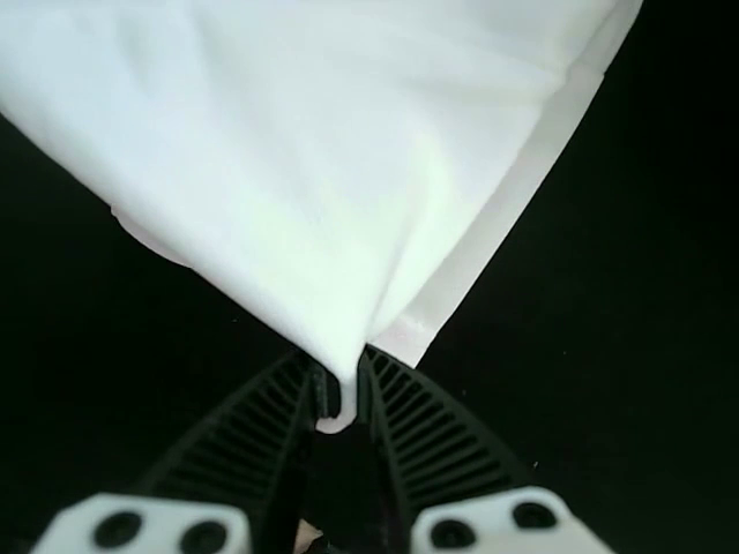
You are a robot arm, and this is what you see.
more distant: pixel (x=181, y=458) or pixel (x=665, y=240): pixel (x=665, y=240)
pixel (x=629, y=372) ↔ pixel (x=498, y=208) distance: 3.3 inches
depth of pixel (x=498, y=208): 6.6 inches
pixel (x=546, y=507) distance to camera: 3.0 inches
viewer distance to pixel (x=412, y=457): 3.6 inches
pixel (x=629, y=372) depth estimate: 7.6 inches
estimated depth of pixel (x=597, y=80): 6.3 inches
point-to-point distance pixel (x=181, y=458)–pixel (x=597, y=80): 6.0 inches
